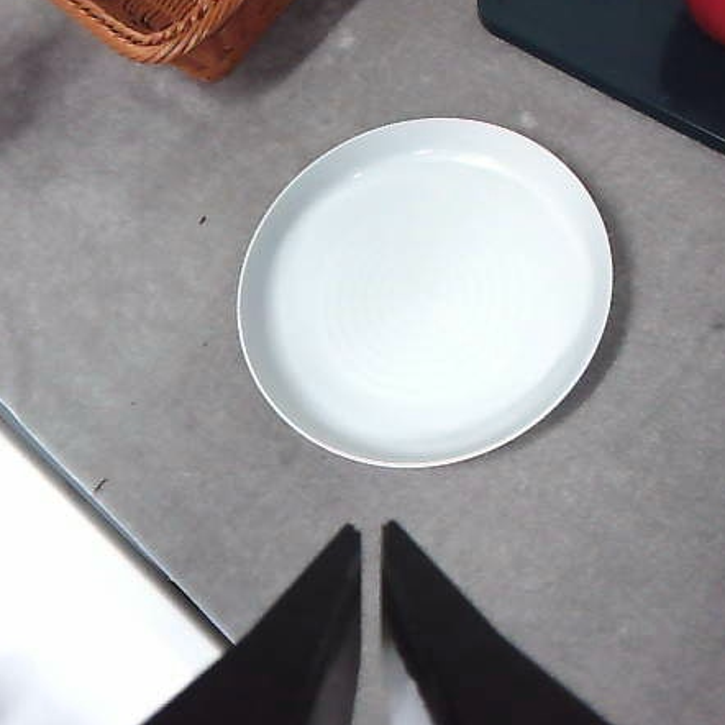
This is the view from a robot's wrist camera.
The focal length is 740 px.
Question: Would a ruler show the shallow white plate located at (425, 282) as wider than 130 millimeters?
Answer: Yes.

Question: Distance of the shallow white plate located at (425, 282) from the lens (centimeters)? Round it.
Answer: 38 centimeters.

